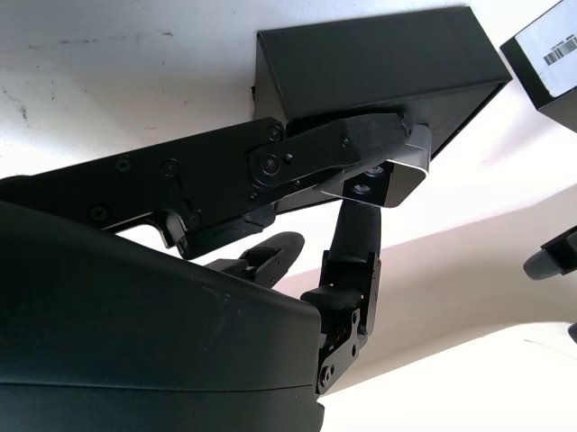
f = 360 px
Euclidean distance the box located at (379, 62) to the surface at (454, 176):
0.302 m.
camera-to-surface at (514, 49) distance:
0.171 m.
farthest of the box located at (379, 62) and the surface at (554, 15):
The surface at (554, 15).
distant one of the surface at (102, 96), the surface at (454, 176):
The surface at (454, 176).
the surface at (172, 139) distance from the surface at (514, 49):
0.170 m.
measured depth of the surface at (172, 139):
0.165 m.
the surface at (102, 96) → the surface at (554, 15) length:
0.194 m.
